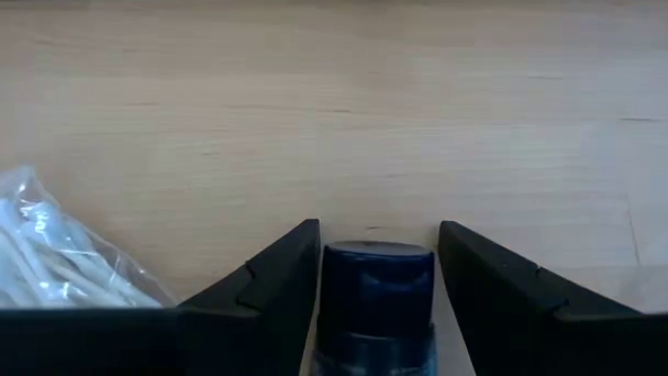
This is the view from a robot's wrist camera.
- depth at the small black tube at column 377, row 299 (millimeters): 83
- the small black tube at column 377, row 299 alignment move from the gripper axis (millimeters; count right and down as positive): -4, +0
